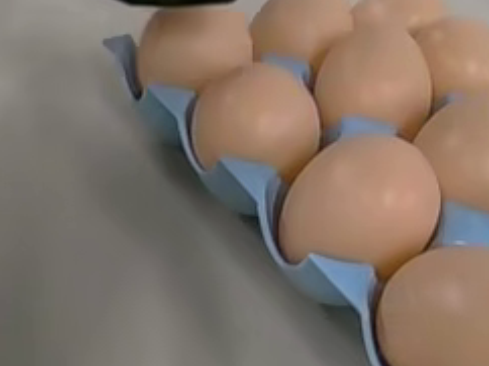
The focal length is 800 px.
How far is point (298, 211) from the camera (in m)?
0.224
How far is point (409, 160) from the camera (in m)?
0.227
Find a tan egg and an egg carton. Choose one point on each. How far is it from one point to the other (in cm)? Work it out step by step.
Tan egg: pixel (360, 203), depth: about 21.9 cm
Egg carton: pixel (249, 187), depth: about 23.4 cm
Offset in the image plane: about 3.0 cm
Depth offset = 23.4 - 21.9 = 1.5 cm
Straight-line distance = sqrt(offset in the image plane^2 + depth offset^2) = sqrt(3.0^2 + 1.5^2) = 3.4 cm
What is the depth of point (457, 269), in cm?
20.3
